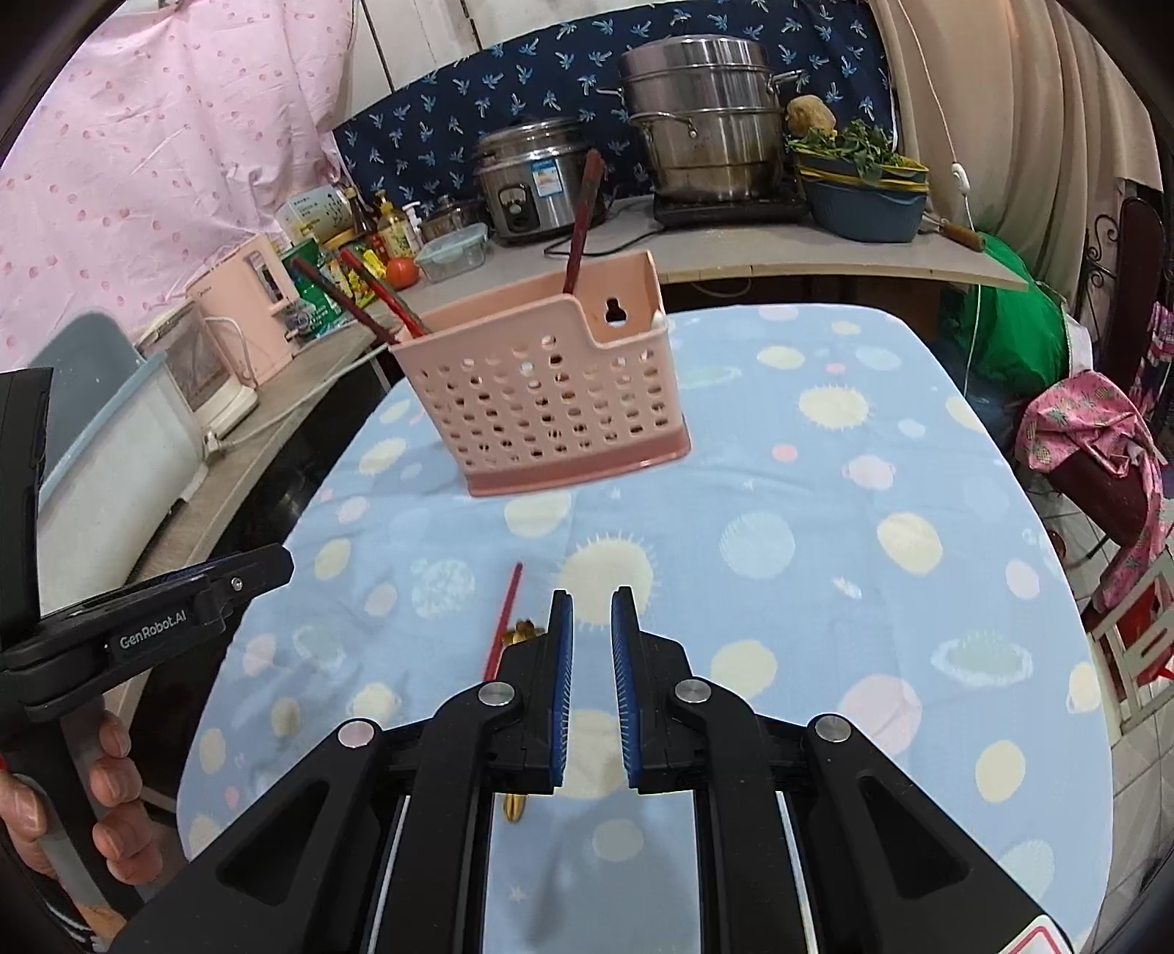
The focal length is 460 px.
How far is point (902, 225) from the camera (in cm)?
50.3
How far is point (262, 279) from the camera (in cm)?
58.0
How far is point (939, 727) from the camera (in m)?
0.157
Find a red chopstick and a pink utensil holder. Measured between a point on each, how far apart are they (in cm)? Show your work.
Red chopstick: pixel (507, 607), depth ≈ 28.7 cm
Pink utensil holder: pixel (540, 395), depth ≈ 30.1 cm
Offset across the image ≈ 14.2 cm
Depth offset = 30.1 - 28.7 = 1.4 cm
Total distance = sqrt(offset across the image^2 + depth offset^2) = sqrt(14.2^2 + 1.4^2) = 14.3 cm
